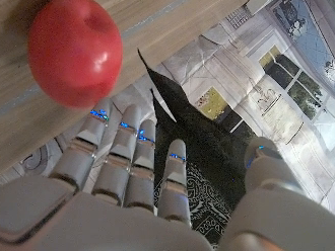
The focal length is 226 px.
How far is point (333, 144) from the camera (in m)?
0.730
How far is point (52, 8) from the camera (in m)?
0.161
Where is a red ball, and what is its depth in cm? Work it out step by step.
Pixel: (75, 49)
Edge pixels: (42, 89), (108, 14)
Apparent size = √((108 − 42)² + (89 − 14)²) = 100 px
Real size ≈ 7.6 cm
Distance = focal length × real size ÷ apparent size = 226 × 7.6 ÷ 100 = 17.2 cm
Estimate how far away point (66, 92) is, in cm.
17.7
